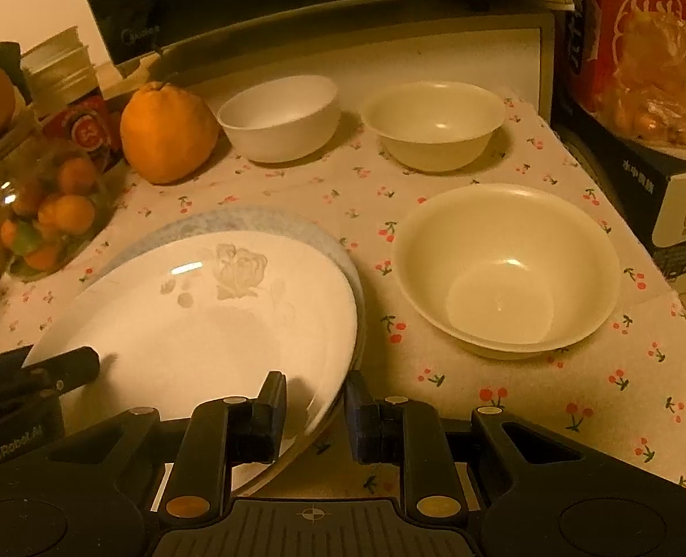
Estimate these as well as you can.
Prompt: Please tell me the depth of pixel (335, 219) as seen from the camera.
Response: 30.2 centimetres

Prompt: Can you tell me which is farther away, pixel (316, 167) or pixel (618, 195)?
Response: pixel (618, 195)

Prompt: Now determine: pixel (250, 157) or pixel (640, 414), which is farther from the camera?
Response: pixel (250, 157)

Prompt: I need to know: is pixel (195, 544) over 8 centimetres from the camera?
Response: no

Prompt: Looking at this photo, what's the depth of pixel (476, 140)?
Response: 28.6 centimetres

